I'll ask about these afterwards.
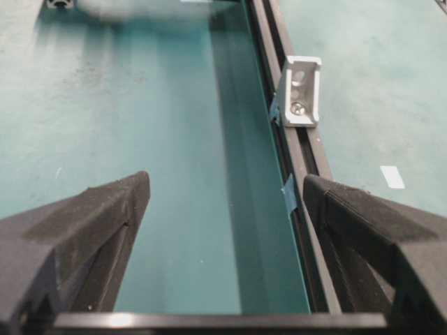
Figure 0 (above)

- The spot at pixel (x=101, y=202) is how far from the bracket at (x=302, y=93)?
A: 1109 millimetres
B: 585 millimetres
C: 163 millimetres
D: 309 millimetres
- C
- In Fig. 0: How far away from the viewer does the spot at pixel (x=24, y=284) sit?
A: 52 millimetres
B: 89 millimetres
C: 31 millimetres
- B
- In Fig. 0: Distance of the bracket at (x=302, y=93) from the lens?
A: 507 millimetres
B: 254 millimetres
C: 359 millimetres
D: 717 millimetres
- B
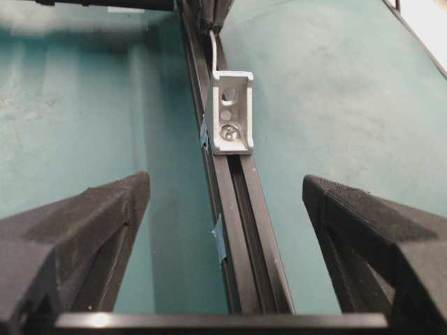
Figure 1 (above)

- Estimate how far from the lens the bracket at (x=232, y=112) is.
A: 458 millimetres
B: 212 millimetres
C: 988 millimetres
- B
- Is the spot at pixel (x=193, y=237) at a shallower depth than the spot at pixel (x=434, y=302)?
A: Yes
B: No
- B
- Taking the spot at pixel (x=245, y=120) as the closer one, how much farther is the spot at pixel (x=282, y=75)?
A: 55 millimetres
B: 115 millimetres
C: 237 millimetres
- B
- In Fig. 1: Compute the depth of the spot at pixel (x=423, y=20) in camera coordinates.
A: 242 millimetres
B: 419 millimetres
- B
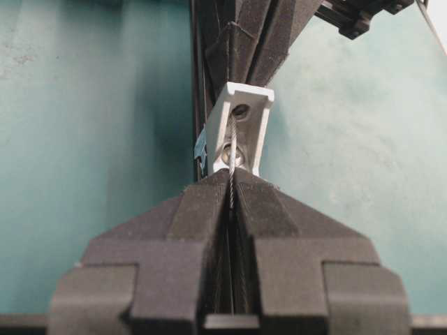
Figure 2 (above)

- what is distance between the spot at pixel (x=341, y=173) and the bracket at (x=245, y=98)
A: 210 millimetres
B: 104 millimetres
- B
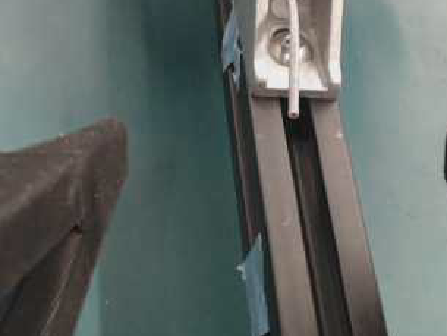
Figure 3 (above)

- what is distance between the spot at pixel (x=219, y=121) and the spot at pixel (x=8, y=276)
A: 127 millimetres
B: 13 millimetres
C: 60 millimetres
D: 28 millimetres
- A
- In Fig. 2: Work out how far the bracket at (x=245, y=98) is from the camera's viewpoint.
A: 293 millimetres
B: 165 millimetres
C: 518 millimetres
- B
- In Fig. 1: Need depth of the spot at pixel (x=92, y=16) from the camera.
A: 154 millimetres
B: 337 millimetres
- B
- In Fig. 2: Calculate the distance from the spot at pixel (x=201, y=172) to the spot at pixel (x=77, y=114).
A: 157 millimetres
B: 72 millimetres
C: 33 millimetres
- B
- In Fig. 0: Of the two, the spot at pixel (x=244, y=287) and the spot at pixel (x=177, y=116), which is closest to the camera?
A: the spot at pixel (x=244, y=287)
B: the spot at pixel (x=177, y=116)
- A
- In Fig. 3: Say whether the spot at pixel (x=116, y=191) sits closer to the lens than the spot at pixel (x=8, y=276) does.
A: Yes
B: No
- B
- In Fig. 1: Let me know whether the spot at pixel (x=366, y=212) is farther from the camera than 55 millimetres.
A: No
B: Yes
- B
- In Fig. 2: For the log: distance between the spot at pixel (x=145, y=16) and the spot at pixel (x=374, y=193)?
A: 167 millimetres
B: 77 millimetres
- A
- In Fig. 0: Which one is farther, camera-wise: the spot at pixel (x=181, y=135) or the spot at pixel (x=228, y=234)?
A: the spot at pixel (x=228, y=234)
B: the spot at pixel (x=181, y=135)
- B
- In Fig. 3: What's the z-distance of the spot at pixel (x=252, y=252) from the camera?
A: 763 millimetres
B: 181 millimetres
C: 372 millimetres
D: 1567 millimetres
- B
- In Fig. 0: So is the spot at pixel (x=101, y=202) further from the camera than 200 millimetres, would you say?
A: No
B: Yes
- A
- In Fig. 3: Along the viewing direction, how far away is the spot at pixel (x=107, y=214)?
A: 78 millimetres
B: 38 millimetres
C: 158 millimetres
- C
